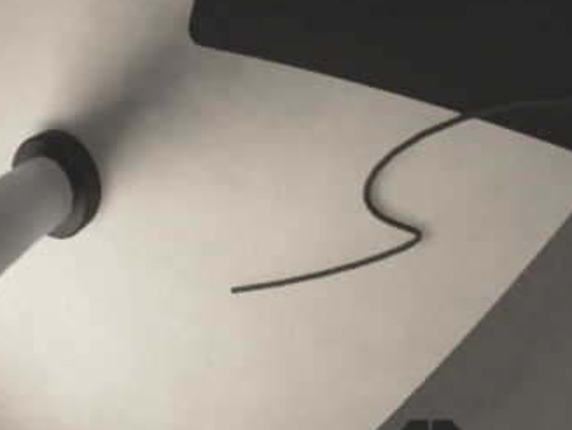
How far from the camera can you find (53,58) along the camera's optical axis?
330 millimetres

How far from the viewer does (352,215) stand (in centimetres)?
33.4

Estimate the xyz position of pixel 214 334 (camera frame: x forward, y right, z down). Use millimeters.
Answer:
(405, -68, 106)

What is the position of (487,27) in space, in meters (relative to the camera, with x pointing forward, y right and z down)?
(0.260, 0.125, -0.125)

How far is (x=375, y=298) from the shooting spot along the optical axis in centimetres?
35.8

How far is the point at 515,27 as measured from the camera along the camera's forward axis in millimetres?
256

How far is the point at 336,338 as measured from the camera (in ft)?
1.25

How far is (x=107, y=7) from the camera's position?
1.005 ft

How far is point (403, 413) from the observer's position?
1.26 meters

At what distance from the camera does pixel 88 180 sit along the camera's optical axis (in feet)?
1.14

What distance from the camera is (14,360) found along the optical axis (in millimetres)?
493
